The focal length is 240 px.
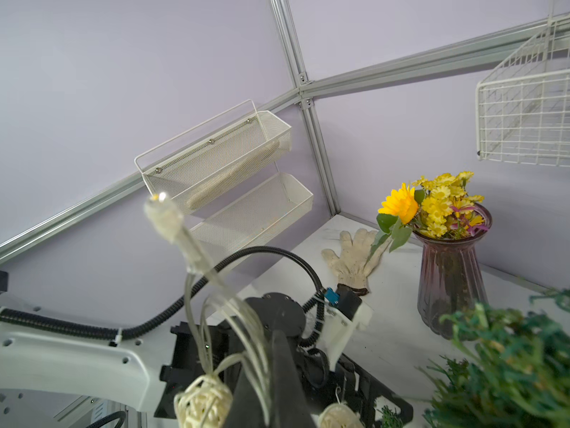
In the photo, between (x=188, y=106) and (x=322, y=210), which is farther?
(x=322, y=210)

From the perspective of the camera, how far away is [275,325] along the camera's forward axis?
0.785 feet

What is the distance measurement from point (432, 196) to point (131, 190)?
57.4cm

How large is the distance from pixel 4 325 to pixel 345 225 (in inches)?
28.93

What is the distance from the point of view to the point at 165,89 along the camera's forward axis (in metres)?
0.517

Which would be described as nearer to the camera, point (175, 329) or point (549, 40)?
point (175, 329)

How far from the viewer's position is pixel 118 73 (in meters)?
0.465

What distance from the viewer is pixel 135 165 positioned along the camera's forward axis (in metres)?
0.520

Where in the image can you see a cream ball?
(203,402)

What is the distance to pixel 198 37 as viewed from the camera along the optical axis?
528 mm

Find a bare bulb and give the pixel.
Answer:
(160,211)

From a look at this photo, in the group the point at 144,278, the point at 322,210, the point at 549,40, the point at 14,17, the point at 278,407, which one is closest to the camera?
the point at 278,407

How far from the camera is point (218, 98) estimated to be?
1.914 feet

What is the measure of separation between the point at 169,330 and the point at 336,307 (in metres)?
0.204

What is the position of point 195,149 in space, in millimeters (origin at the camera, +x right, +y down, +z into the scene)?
(-220, -148, 565)

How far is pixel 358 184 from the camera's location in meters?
0.737

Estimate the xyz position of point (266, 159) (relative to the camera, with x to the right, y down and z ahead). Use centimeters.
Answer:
(-4.6, -11.6, 54.4)

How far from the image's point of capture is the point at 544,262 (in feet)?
1.523

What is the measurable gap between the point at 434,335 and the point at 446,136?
33.9 centimetres
